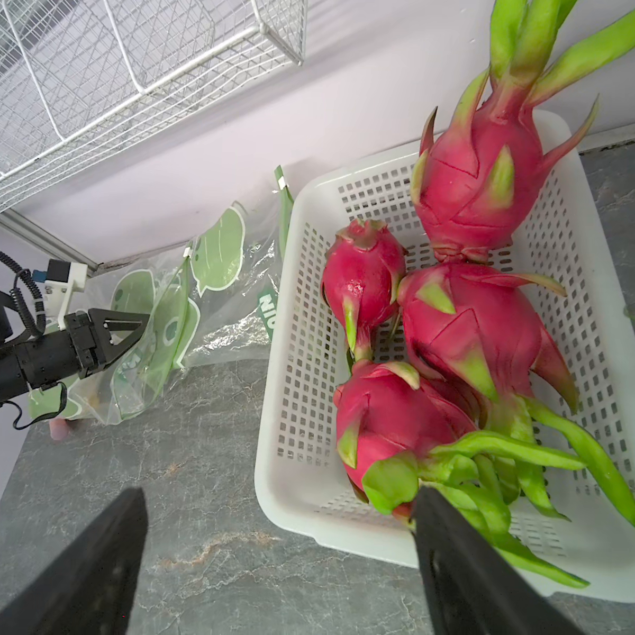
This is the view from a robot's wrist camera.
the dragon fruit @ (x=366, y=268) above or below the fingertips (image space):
Above
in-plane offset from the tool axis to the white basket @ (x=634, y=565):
Right by 7 inches, then down by 4 inches
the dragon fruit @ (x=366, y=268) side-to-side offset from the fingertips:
Right by 3 inches
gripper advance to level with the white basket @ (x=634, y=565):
2 inches
